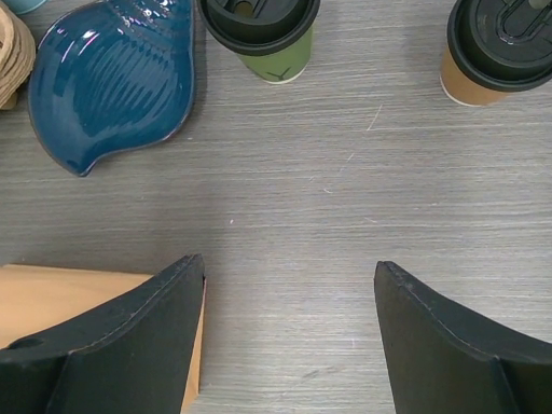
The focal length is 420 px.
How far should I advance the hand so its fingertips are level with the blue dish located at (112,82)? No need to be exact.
28 cm

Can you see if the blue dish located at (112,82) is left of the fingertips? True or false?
true

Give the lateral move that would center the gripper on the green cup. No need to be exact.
2 cm to the left

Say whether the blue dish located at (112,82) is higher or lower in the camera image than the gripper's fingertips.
higher

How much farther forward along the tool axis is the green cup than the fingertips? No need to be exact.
21 cm

